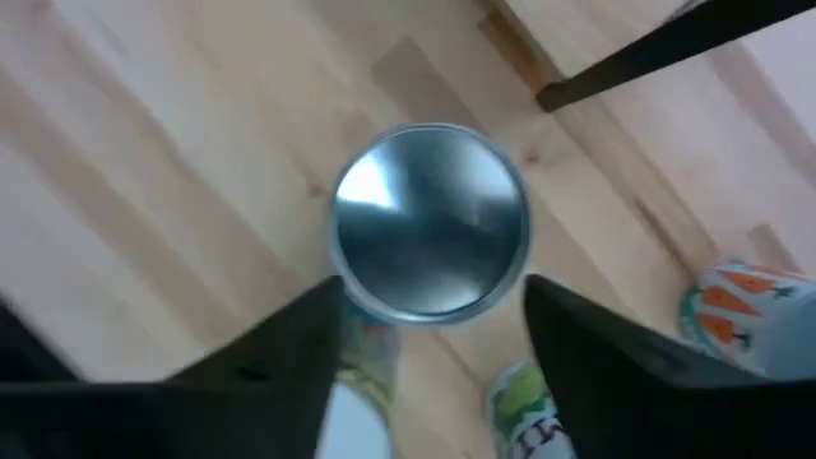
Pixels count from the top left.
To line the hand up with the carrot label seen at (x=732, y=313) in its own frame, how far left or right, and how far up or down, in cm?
It's 14.4 cm to the right and 5.0 cm down in the gripper's frame.
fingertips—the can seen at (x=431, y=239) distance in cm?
Close to 3.9 cm.
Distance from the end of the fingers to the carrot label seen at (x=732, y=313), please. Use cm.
16.8 cm away.
